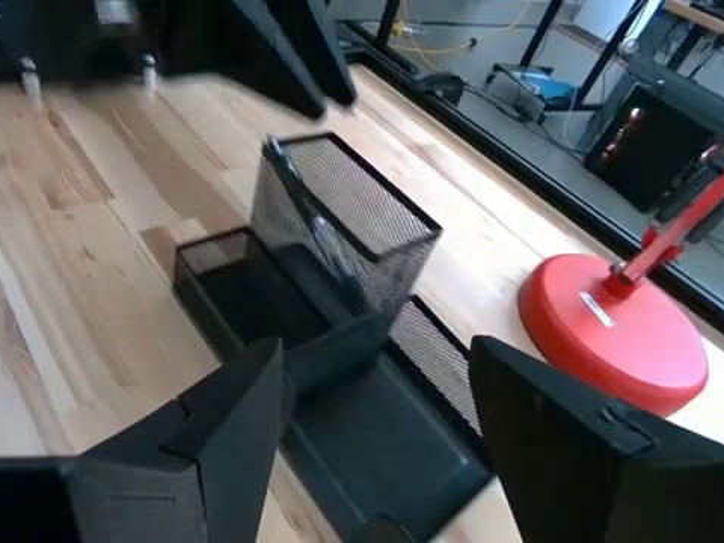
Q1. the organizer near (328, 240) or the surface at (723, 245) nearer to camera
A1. the organizer near (328, 240)

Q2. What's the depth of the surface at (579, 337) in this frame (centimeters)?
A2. 35.7 centimeters

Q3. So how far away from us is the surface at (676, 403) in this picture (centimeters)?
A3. 35.5 centimeters

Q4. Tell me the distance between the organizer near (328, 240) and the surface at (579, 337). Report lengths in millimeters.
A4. 209 millimeters

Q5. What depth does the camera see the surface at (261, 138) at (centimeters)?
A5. 47.2 centimeters

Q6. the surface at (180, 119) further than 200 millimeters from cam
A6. yep

